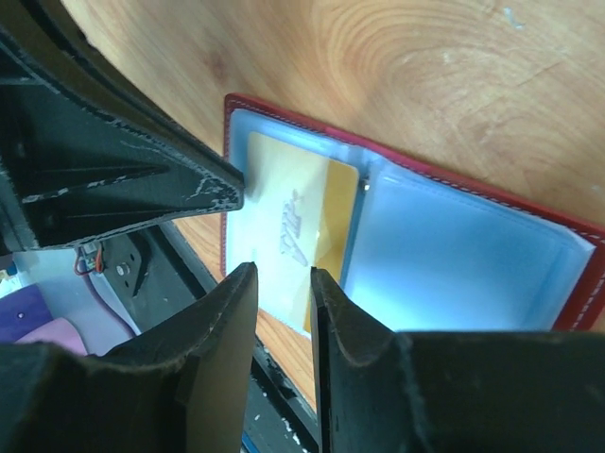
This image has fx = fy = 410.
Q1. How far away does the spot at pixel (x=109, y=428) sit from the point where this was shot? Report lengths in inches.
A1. approximately 2 in

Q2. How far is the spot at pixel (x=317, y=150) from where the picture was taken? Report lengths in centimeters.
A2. approximately 15 cm

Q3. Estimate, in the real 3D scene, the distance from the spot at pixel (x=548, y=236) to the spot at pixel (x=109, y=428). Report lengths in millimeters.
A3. approximately 110 mm

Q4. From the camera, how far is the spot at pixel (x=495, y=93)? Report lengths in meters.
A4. approximately 0.11 m

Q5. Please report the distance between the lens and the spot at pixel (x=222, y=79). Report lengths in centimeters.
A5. approximately 19 cm

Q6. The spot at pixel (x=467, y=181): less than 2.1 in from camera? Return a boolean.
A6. false

